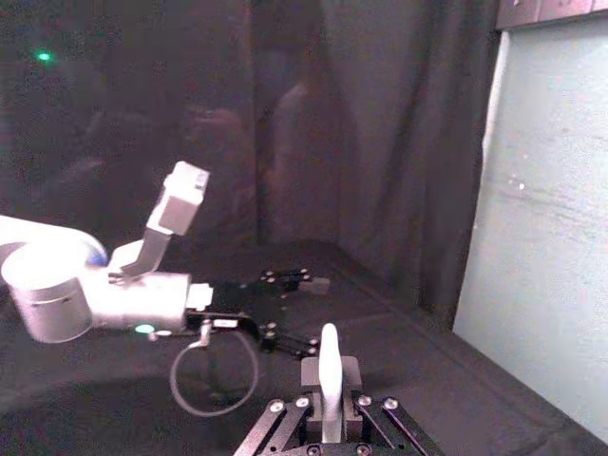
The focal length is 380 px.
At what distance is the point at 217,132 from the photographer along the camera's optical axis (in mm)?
759

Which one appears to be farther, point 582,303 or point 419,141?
point 419,141

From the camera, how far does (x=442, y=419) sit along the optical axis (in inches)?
15.94

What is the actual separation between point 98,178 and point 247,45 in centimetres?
38.6

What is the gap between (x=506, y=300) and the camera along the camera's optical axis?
82.1 centimetres

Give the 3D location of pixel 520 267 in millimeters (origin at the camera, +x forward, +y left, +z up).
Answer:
(784, -457, -81)

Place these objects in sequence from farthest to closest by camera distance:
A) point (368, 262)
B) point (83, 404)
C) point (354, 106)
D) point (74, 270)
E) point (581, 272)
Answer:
1. point (368, 262)
2. point (354, 106)
3. point (581, 272)
4. point (83, 404)
5. point (74, 270)

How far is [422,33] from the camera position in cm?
76.2

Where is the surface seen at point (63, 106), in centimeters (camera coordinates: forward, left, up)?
(66.4, 43.0, 21.9)

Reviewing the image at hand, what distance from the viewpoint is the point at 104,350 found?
0.478 meters

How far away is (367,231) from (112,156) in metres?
0.576

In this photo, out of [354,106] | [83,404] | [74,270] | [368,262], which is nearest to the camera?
[74,270]

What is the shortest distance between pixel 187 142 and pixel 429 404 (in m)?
0.622

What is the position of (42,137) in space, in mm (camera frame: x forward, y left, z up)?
(671, 473, 166)

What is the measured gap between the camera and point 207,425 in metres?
0.378

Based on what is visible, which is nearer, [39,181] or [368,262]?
[39,181]

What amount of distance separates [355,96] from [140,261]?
62.1 centimetres

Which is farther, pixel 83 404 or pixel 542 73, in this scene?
pixel 542 73

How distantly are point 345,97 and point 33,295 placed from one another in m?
0.668

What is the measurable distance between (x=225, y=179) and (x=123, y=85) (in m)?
0.256

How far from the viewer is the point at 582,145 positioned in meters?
0.655

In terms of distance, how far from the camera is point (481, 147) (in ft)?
2.658

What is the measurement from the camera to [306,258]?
812 mm
